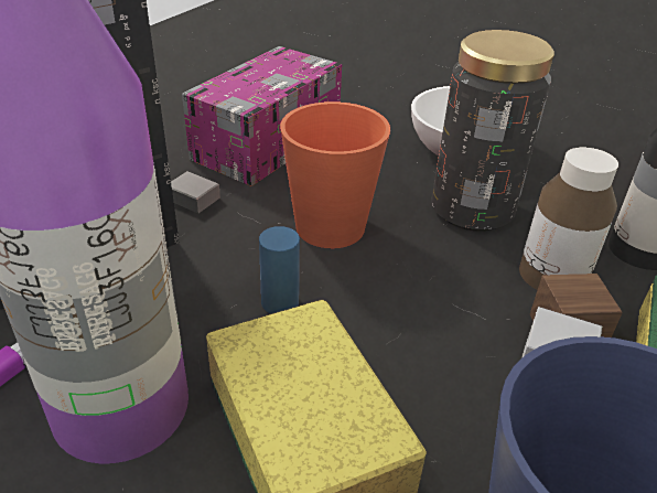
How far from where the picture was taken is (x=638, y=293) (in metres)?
0.44

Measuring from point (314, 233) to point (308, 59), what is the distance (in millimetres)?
203

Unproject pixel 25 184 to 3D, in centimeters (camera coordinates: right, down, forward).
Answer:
(-10.6, -2.2, 21.5)

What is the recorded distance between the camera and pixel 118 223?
243mm

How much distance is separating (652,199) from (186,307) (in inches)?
12.40

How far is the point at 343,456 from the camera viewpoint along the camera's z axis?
28.5 cm

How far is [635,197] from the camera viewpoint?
44.5 centimetres

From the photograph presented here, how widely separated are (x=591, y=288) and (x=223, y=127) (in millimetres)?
296

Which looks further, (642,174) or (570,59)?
(570,59)

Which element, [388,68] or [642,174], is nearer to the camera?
[642,174]

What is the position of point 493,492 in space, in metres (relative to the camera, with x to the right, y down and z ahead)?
(0.060, 0.090, 0.237)

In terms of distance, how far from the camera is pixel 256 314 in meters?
0.41

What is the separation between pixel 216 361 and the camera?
1.073 feet

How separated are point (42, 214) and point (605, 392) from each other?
225 millimetres

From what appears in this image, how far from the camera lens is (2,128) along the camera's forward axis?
0.20 metres

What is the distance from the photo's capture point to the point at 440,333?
404 millimetres
